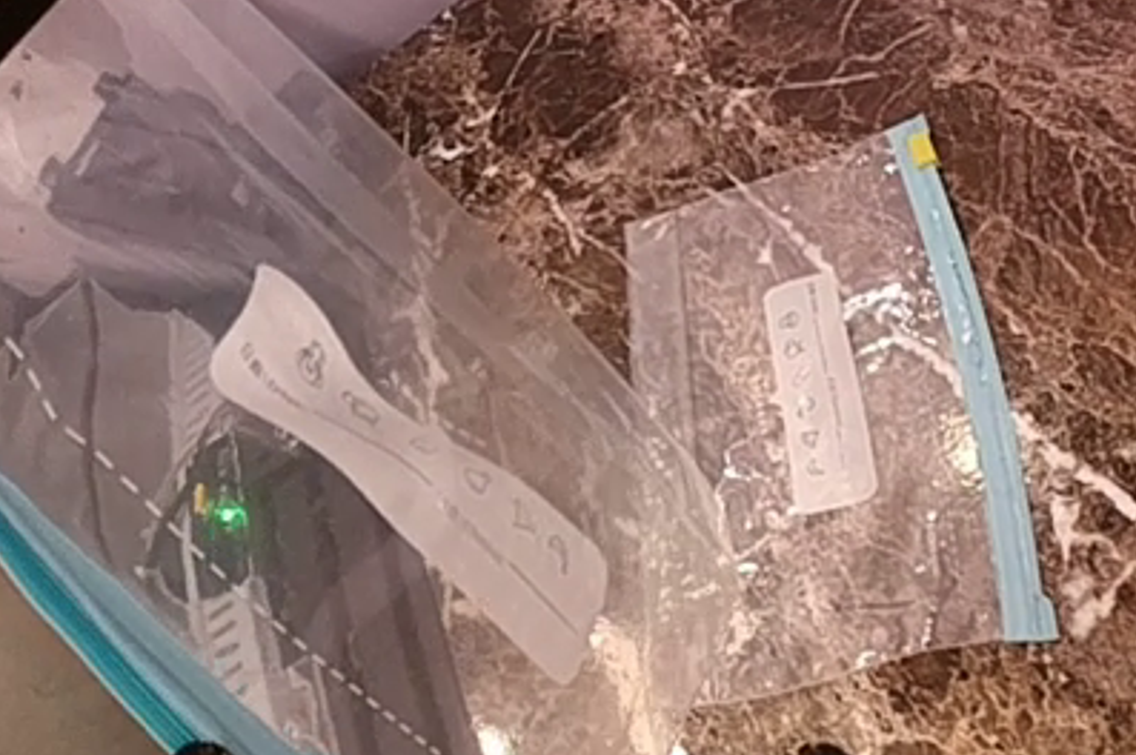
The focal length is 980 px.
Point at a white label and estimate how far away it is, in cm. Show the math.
Position in the image: (811, 356)
Endpoints: (776, 399), (858, 386)
Size in the image = √((858 - 776)² + (399 - 386)²) = 83 px
Physical size ≈ 2.8 cm
Depth = focal length · physical size / size in the image = 980 · 2.8 / 83 = 33.1 cm
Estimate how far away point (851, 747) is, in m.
0.251
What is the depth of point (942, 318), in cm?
30.5
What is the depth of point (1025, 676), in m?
0.233
